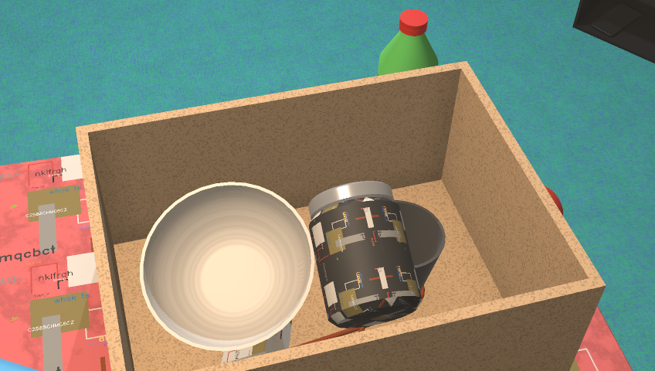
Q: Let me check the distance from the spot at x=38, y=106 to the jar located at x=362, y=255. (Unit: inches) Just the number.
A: 64.5
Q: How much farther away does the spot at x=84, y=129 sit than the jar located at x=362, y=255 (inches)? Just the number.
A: 4.3
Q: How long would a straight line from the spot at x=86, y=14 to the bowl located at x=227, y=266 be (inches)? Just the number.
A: 70.2
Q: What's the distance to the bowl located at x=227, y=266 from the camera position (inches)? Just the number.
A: 32.6
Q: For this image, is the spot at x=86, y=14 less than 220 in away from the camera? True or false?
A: true
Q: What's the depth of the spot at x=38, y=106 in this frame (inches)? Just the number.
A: 85.5
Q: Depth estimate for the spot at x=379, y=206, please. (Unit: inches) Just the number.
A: 29.5
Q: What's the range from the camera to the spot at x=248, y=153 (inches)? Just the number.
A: 36.2
